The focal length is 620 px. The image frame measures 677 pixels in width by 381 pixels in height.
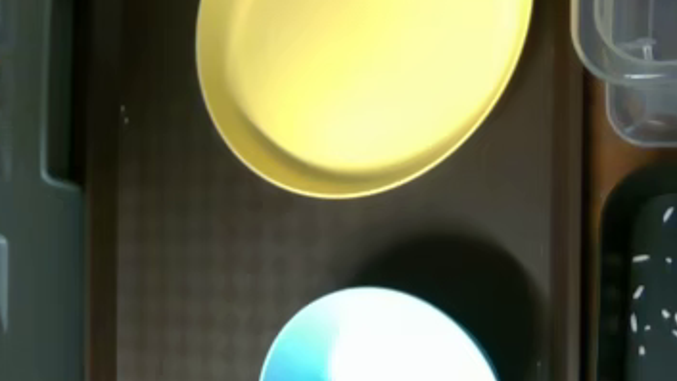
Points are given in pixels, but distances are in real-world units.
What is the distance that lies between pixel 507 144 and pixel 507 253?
52mm

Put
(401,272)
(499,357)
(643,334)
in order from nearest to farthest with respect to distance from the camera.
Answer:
(643,334)
(499,357)
(401,272)

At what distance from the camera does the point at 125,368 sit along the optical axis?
0.40 m

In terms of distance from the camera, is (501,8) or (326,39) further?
(326,39)

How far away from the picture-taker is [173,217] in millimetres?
387

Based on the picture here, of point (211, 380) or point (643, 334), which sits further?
point (211, 380)

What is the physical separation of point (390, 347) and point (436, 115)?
119mm

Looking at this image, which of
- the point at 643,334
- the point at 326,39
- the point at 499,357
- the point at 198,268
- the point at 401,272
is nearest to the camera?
the point at 643,334

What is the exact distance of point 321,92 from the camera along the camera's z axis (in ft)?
1.13

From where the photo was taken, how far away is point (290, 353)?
29.9cm

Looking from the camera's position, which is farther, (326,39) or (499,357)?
(326,39)

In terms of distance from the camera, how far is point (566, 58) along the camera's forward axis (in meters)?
0.29

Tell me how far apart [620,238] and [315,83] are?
6.86 inches

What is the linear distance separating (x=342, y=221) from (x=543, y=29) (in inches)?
5.33

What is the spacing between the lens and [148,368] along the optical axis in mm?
388

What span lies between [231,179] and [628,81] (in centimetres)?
23.6

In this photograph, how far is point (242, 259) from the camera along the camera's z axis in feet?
1.18

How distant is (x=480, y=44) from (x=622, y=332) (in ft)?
0.48

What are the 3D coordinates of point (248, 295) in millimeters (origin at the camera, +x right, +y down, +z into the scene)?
(-52, 62, 358)

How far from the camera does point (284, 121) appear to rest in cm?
35.3

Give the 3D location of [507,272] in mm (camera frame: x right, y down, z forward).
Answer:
(80, 39, 292)

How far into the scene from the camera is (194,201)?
380 mm

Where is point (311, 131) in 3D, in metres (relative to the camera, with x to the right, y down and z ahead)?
(-0.015, -0.032, 0.345)
